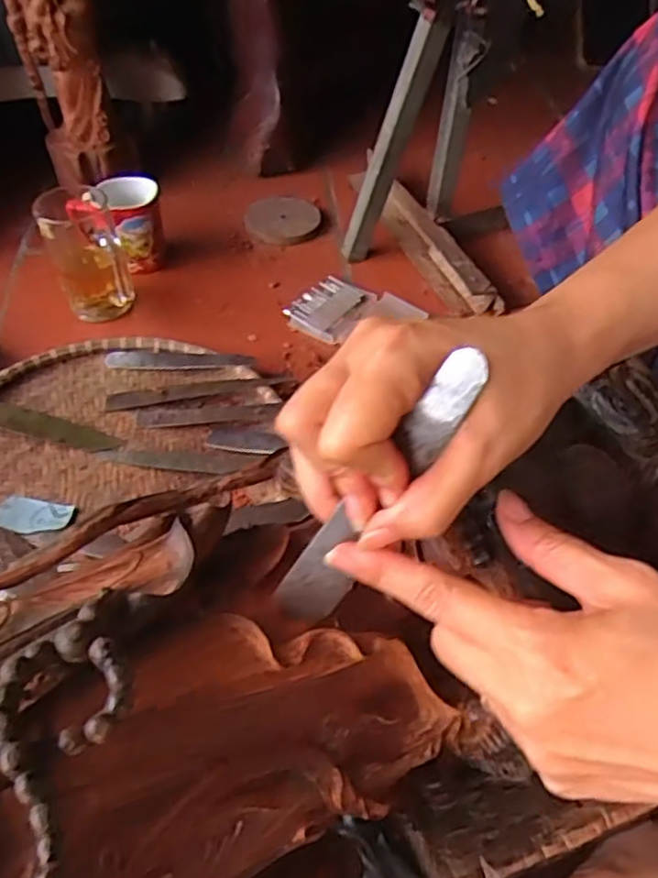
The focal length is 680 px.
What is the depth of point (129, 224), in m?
0.786
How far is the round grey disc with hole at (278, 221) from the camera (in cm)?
89.9
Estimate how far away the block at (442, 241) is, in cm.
80.6
